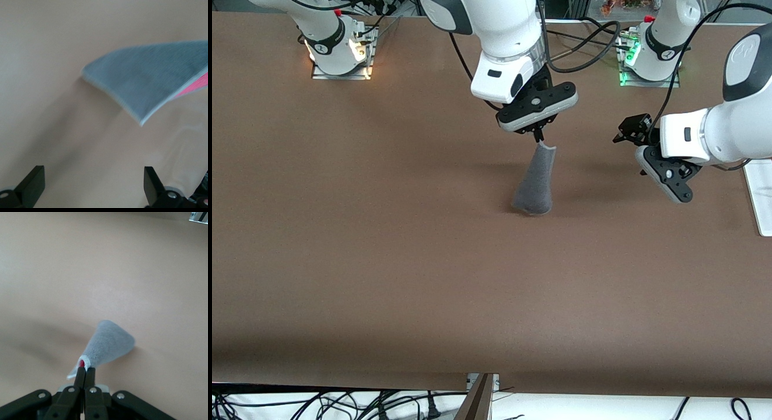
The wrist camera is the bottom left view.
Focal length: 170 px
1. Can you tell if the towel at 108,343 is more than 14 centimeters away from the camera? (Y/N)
Y.
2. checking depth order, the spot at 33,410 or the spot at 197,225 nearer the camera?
Of the two, the spot at 33,410 and the spot at 197,225, the one nearest the camera is the spot at 33,410.
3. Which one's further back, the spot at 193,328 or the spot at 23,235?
Of the spot at 193,328 and the spot at 23,235, the one sitting further away is the spot at 23,235.
